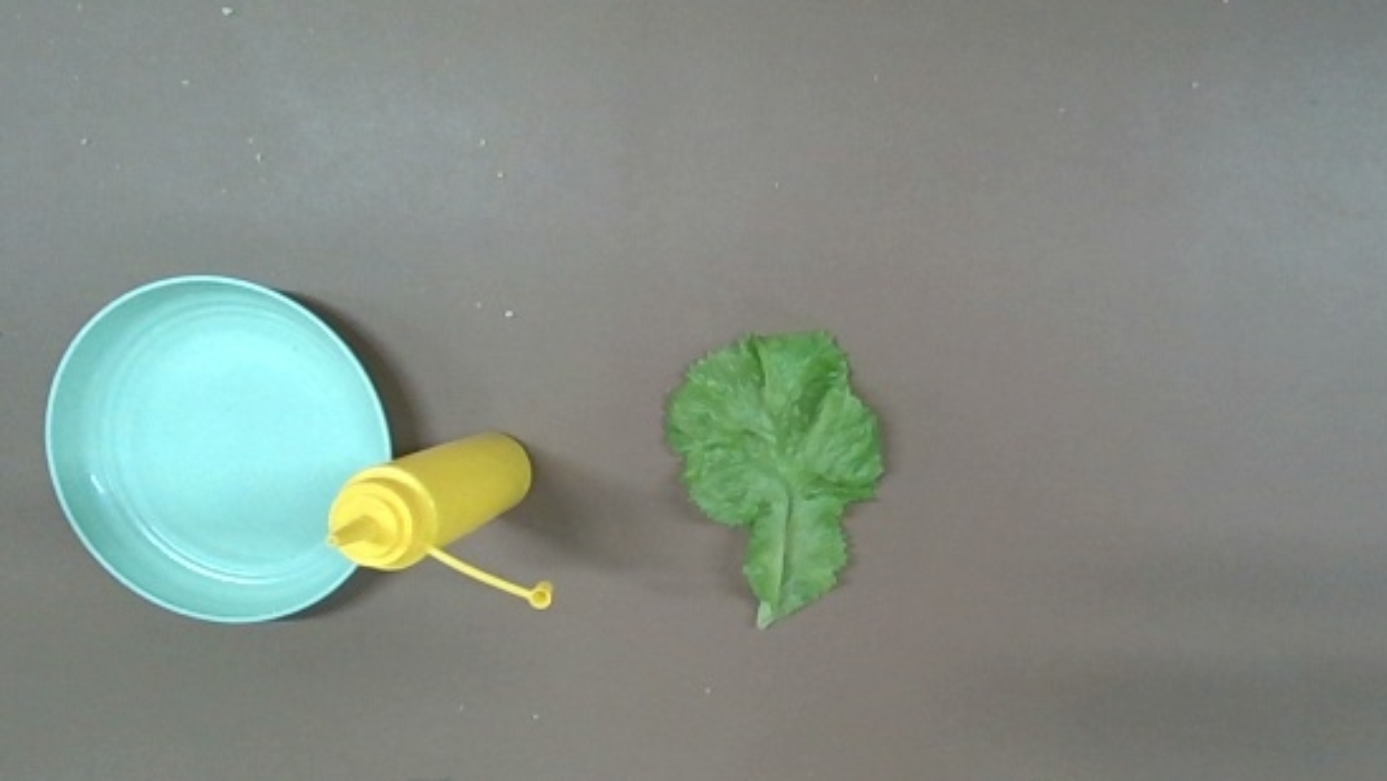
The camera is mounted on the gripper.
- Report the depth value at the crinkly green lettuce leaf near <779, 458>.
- roughly 54.9 cm
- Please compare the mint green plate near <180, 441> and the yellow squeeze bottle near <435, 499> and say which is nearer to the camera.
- the yellow squeeze bottle
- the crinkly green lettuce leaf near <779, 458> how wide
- roughly 11.2 cm
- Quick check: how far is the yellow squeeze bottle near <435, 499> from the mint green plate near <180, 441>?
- roughly 23.0 cm
